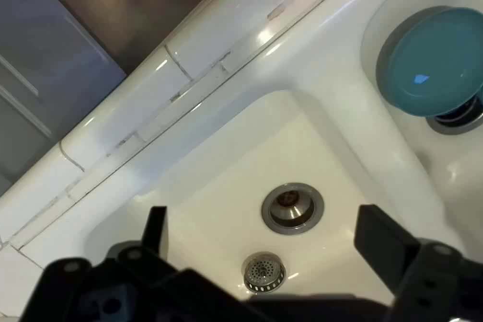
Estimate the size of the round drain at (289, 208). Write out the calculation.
Actual size: about 11.3 cm
Opposite edges: (261, 208), (323, 208)
Size in pixels = 323 - 261 = 62 px
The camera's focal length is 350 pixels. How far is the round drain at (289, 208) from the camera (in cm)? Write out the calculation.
Distance from the camera = focal length * actual size / size in pixels = 350 * 11.3 / 62 = 63.8 cm
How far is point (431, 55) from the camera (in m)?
0.480
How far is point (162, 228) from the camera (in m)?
0.136
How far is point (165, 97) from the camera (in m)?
0.341
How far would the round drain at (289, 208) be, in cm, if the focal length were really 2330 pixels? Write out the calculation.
Distance from the camera = focal length * actual size / size in pixels = 2330 * 11.3 / 62 = 424.7 cm
